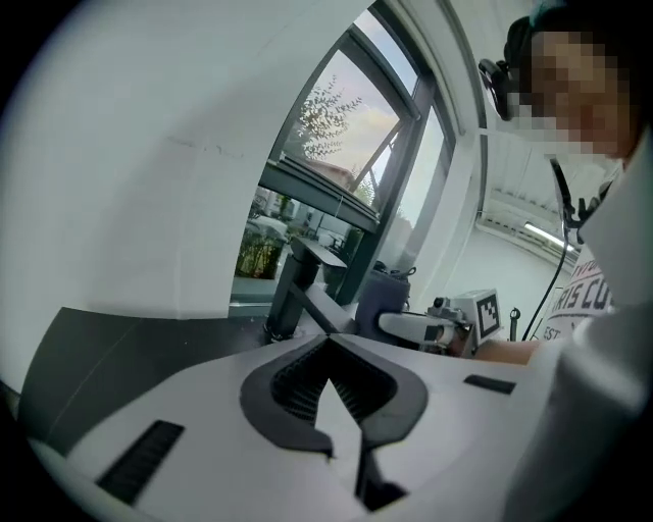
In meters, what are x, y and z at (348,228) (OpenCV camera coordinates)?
(0.137, -0.198, 0.951)

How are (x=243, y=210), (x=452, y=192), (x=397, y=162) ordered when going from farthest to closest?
(x=452, y=192)
(x=397, y=162)
(x=243, y=210)

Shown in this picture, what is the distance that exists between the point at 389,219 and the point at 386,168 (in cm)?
34.0

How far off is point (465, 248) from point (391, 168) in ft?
11.329

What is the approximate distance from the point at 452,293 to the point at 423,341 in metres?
4.023

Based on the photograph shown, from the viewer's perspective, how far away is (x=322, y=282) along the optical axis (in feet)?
3.486

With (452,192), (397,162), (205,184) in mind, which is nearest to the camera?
(205,184)

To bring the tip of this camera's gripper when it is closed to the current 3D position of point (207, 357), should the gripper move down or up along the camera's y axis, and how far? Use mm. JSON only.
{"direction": "down", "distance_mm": 86}

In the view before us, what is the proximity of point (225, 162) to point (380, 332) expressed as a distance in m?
0.318

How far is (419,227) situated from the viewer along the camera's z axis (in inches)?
63.23

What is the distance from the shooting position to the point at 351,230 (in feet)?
3.199

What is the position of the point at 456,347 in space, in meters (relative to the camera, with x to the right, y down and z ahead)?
(0.170, 0.114, 0.150)

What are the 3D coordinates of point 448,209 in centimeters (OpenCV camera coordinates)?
(124.4, -52.0, 129.4)

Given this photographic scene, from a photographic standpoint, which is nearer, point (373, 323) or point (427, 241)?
point (373, 323)

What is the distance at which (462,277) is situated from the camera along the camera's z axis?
2.851 meters

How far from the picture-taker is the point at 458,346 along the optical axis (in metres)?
0.148

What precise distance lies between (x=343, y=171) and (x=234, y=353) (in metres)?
0.804

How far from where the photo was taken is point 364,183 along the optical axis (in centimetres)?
81.4

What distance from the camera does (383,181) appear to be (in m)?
0.880

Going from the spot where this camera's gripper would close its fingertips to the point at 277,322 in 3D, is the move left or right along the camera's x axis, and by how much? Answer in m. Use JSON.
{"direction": "left", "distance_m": 0.094}

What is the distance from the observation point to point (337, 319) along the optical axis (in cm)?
18.0

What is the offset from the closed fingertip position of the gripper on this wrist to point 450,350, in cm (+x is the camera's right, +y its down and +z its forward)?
(15.9, 6.8, 4.7)

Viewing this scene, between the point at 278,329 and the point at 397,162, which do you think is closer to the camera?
the point at 278,329

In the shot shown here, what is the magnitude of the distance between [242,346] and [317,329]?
0.542 feet

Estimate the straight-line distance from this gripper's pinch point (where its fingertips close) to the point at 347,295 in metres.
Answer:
0.970

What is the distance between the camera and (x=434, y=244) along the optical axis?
137.7 cm

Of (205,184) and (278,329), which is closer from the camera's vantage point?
(205,184)
